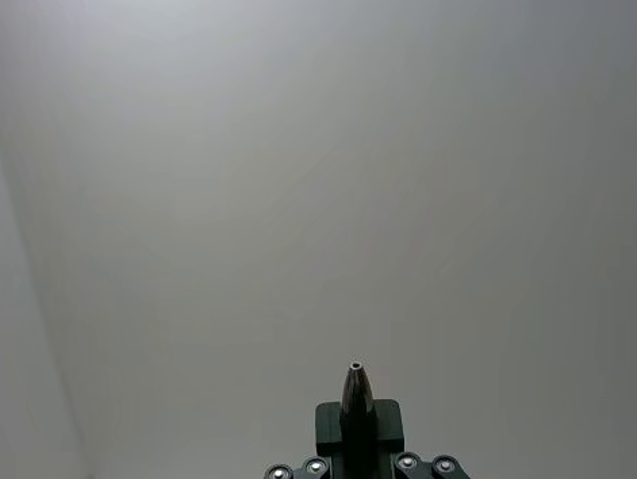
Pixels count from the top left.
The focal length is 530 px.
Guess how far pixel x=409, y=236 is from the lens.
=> 52.0 cm
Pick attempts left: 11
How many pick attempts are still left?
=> 11 pick attempts
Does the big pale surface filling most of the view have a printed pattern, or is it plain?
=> Plain, no printed pattern
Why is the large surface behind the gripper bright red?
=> It isn't red; it's grey.
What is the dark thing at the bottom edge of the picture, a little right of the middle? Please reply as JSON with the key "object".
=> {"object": "robot gripper"}
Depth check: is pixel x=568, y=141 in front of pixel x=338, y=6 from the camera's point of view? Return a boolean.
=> true
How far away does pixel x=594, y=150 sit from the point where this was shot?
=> 40.5 cm
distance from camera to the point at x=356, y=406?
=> 16.7 cm
